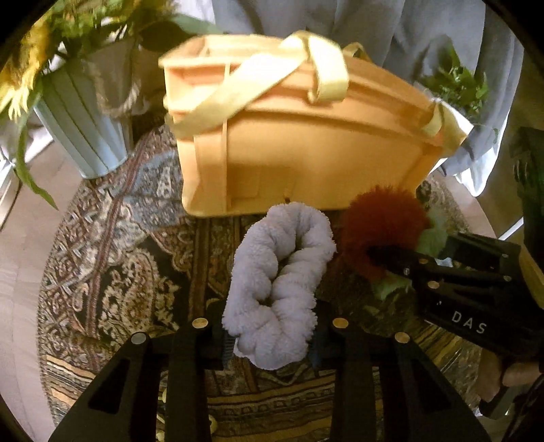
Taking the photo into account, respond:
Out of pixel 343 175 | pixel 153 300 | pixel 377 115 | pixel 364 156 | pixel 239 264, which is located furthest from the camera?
pixel 343 175

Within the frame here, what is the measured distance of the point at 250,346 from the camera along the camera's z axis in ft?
0.234

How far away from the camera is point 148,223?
0.593 feet

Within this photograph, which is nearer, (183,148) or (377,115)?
(377,115)

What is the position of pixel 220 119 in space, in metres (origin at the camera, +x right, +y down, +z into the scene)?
(-0.028, -0.064, 0.105)

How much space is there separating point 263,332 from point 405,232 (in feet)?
0.372

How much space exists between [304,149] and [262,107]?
57 millimetres

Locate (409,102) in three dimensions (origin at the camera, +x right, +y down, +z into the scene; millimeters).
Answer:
(104, -95, 106)

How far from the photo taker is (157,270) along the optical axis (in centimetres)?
16.0

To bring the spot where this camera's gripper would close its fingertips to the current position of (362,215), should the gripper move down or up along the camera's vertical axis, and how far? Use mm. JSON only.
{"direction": "up", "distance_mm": 46}

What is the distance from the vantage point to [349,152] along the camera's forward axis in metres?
0.161

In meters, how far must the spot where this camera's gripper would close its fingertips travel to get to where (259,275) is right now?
0.048

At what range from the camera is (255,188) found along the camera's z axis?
0.188 m

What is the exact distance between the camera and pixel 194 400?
0.041 metres

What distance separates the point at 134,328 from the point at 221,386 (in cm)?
8.2

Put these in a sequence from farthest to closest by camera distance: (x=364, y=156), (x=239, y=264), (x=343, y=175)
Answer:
(x=343, y=175) > (x=364, y=156) > (x=239, y=264)

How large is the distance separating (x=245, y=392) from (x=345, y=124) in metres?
0.213

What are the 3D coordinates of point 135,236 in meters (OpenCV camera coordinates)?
(-0.129, 0.005, 0.172)

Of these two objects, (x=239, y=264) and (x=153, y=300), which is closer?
(x=239, y=264)

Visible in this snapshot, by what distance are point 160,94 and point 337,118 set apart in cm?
35.2

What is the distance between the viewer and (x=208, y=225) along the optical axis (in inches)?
7.52

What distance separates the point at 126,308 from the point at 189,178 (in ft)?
0.424

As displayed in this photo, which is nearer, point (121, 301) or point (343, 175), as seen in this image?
point (121, 301)

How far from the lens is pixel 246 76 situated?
8.3cm

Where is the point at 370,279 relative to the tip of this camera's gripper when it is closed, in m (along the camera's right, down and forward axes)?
(0.078, 0.002, 0.013)

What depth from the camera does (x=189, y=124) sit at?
0.359 feet

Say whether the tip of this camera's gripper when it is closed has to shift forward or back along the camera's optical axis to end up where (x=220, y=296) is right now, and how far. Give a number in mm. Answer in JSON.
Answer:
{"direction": "forward", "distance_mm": 28}
